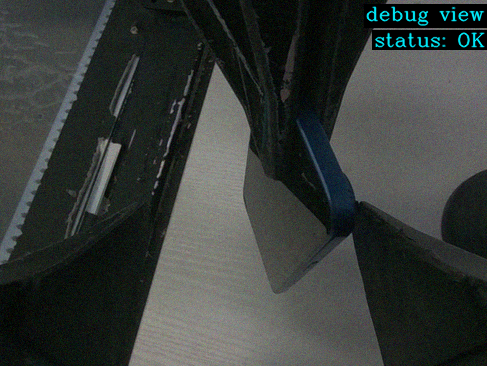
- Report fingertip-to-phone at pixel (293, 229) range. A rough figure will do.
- Approx. 2cm.
